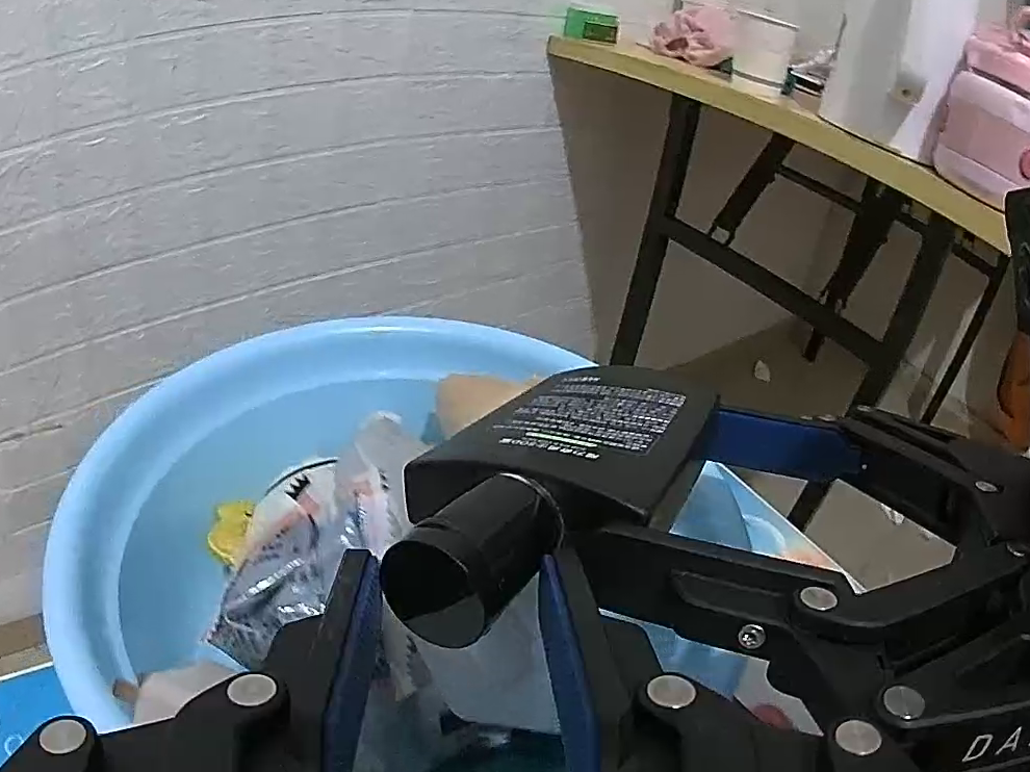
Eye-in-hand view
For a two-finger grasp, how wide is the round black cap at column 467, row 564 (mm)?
20 millimetres
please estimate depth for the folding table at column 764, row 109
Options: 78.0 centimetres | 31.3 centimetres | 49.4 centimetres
49.4 centimetres
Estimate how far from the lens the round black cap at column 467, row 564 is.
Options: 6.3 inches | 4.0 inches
4.0 inches
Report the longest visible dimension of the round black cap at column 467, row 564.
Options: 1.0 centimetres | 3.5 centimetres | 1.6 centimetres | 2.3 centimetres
3.5 centimetres
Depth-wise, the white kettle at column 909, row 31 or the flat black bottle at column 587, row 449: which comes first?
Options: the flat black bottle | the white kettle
the flat black bottle
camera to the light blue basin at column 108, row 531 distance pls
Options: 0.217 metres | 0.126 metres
0.217 metres
